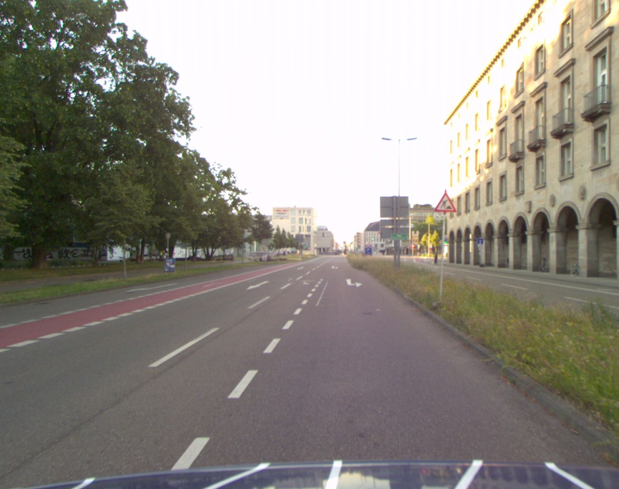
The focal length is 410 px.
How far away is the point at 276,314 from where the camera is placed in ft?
36.9

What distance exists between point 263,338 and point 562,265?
86.8 ft

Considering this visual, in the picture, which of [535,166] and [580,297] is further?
[535,166]

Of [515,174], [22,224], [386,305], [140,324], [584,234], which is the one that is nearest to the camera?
[140,324]

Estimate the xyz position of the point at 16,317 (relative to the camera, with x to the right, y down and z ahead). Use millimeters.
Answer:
(-8395, 2120, 12522)

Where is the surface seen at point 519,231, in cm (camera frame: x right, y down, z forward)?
(1819, -113, 3443)

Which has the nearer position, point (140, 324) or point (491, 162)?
point (140, 324)

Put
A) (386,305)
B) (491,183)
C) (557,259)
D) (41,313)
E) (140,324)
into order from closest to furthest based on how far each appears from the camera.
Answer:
1. (140,324)
2. (386,305)
3. (41,313)
4. (557,259)
5. (491,183)

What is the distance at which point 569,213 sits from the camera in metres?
26.8

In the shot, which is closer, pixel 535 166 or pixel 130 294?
pixel 130 294

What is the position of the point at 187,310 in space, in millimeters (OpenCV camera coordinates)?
(-3608, 1999, 12678)

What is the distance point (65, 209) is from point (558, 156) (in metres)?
31.3

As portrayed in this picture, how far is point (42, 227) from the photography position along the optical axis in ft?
80.7

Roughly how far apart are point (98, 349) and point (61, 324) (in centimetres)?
377

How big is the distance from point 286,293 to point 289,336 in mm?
8316

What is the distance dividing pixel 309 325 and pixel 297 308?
298cm

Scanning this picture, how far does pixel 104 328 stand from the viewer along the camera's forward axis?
9963mm

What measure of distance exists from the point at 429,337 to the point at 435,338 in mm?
224

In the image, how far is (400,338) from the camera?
7.66m

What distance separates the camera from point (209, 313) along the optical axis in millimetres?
11854

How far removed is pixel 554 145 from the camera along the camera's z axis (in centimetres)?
2770

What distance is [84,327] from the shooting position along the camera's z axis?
10257 millimetres

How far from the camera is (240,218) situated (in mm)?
51414
